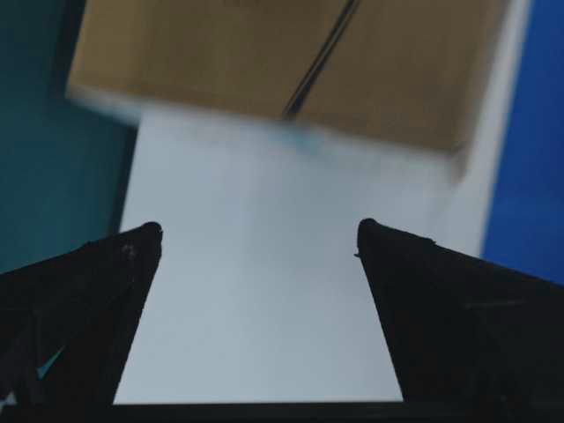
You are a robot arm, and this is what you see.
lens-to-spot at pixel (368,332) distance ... 35.4 cm
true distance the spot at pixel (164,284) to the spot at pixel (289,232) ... 9.4 cm
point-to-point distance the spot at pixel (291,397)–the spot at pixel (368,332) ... 6.8 cm
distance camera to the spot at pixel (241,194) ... 36.5 cm
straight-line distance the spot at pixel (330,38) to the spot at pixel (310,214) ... 14.2 cm
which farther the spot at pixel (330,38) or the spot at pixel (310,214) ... the spot at pixel (310,214)
